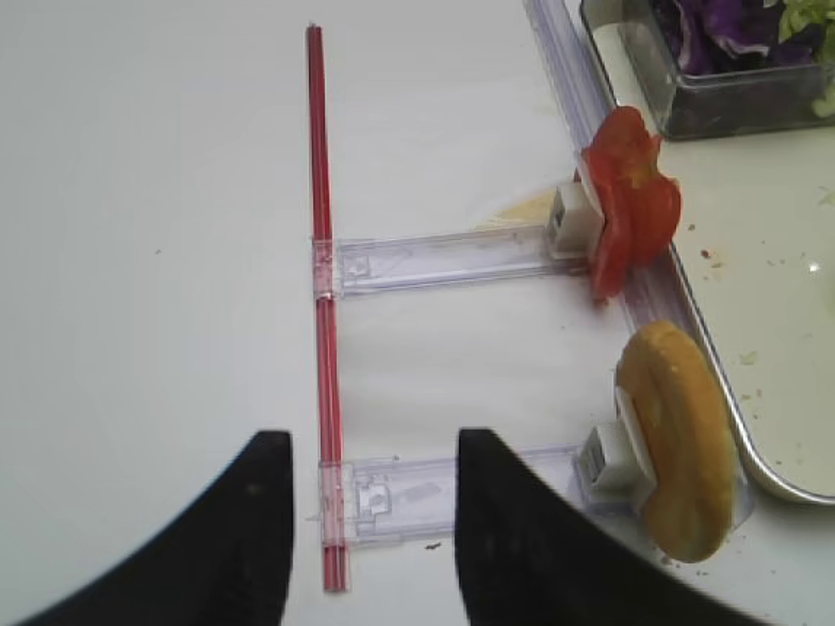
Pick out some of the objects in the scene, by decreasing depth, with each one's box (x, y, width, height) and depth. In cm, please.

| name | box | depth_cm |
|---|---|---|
| purple cabbage | [651, 0, 174, 76] | 45.3 |
| clear plastic container | [580, 0, 255, 140] | 42.1 |
| red toy tomato | [583, 106, 99, 194] | 35.7 |
| metal tray | [580, 0, 255, 505] | 32.6 |
| red stick | [306, 25, 42, 568] | 31.7 |

